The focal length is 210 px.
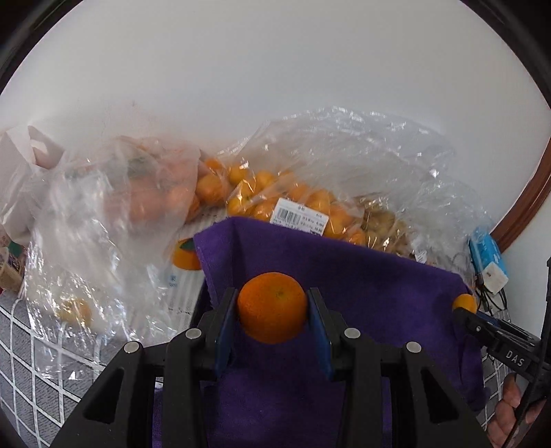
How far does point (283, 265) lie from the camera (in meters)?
0.20

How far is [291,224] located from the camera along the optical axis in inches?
8.60

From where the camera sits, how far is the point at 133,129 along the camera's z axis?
0.23m

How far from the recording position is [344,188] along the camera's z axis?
249 mm

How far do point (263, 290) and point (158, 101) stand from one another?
273mm

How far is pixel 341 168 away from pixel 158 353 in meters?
0.25

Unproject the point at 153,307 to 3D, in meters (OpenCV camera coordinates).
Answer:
(-0.085, 0.049, 0.126)

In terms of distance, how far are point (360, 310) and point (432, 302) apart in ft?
0.41

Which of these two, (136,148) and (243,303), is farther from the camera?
(136,148)

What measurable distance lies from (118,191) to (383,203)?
0.991 feet

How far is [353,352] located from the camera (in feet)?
0.22

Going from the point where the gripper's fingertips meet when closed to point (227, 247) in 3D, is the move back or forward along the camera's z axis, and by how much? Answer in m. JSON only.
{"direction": "forward", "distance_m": 0.039}

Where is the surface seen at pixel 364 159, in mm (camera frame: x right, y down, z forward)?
(114, -99, 235)

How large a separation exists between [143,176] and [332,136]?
0.662 ft

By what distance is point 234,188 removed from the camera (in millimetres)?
224

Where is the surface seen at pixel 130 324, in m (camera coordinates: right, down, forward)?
(-0.111, 0.066, 0.127)

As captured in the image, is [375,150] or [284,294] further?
[375,150]

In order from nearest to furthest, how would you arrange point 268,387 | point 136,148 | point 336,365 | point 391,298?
1. point 336,365
2. point 268,387
3. point 136,148
4. point 391,298

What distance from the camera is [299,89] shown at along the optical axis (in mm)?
206

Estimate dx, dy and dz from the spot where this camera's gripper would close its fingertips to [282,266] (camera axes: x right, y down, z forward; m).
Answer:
(0.009, -0.008, 0.065)

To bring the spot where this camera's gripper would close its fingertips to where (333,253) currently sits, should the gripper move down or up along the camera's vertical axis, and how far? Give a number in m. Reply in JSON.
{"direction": "up", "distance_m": 0.021}

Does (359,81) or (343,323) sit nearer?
(343,323)

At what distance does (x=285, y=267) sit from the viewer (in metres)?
0.20

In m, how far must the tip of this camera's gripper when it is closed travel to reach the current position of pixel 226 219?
0.09

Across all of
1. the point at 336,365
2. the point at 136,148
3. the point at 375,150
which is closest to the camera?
the point at 336,365

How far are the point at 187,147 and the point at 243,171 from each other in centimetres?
8.5

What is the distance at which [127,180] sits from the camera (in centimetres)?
15.1
